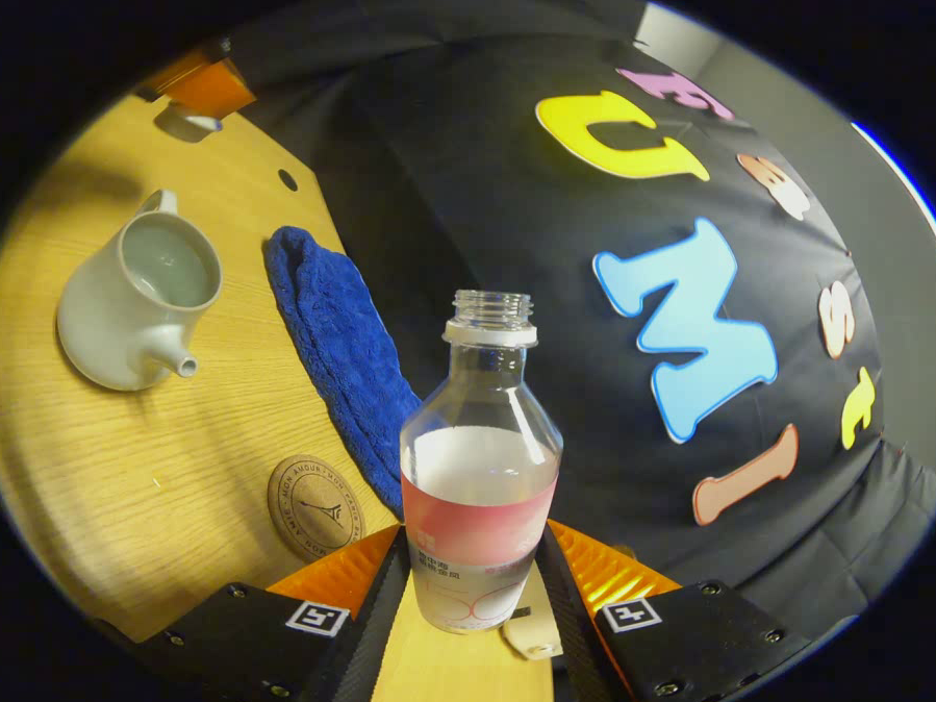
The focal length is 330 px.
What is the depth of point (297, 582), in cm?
8.1
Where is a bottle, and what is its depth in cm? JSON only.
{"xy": [480, 440], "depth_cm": 9.8}
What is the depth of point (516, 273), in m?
0.49
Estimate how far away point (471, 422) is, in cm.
10.0
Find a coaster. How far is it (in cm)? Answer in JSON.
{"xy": [313, 505], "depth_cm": 17.7}
